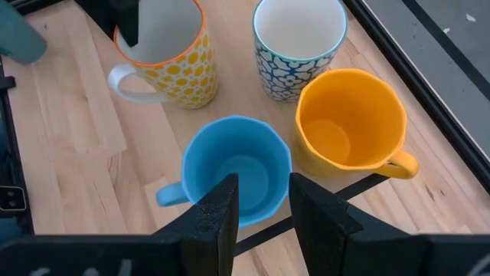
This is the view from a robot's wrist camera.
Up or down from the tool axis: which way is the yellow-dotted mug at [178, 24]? Go up.
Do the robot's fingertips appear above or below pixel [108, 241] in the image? In the image, the robot's fingertips are above pixel [108, 241].
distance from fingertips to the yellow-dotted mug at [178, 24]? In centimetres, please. Around 22 centimetres, I'd say.
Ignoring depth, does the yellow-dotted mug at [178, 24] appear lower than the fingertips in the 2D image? No.
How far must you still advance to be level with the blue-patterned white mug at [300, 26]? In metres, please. 0.15 metres more.
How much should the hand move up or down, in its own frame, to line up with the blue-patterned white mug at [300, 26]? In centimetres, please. Move the gripper 7 centimetres up.
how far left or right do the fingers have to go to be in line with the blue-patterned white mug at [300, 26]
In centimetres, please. About 4 centimetres right.
